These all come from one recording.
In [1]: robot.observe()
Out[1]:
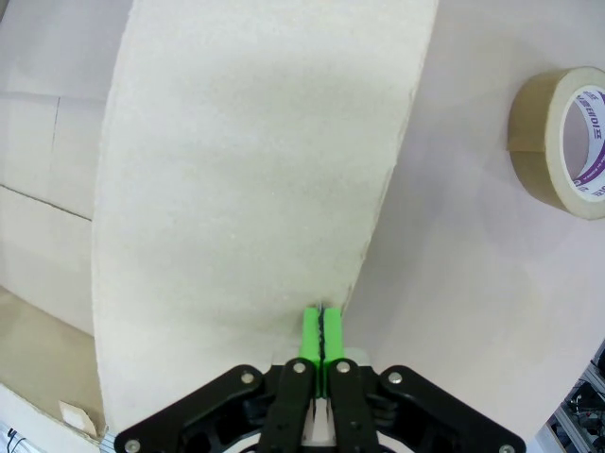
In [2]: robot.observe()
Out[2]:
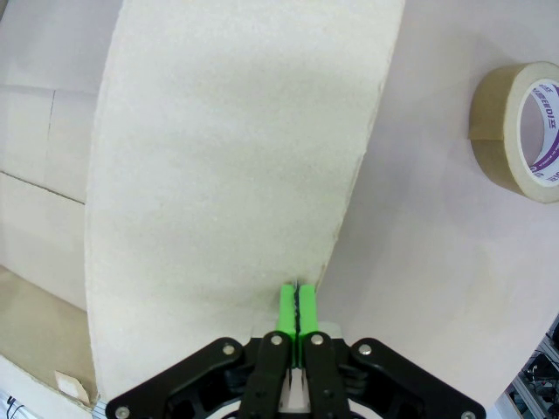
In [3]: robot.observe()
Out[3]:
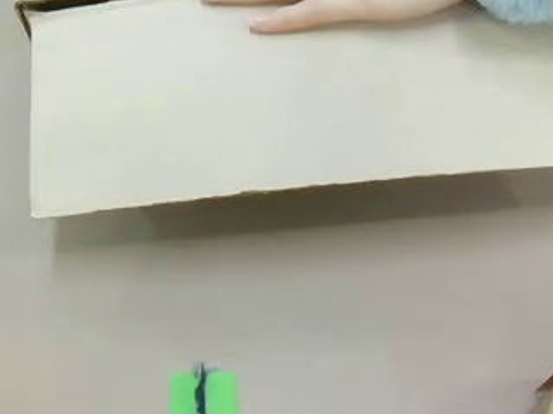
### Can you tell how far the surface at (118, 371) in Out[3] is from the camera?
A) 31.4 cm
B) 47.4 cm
A)

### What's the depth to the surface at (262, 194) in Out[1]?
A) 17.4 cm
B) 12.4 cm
B)

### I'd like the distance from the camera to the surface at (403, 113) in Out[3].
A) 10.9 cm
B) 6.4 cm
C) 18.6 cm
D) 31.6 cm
D)

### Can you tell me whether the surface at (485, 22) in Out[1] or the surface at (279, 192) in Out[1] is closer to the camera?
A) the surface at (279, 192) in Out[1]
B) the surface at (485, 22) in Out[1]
A)

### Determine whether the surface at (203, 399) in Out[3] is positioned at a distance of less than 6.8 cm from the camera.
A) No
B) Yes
A)

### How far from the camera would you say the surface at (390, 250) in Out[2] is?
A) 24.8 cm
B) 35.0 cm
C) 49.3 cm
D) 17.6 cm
A)

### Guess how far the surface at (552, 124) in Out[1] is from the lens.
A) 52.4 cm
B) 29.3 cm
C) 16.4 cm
C)

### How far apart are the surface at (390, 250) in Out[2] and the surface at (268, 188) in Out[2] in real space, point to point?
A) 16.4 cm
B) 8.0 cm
A)

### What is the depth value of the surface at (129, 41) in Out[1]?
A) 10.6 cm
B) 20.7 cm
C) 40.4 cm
A)

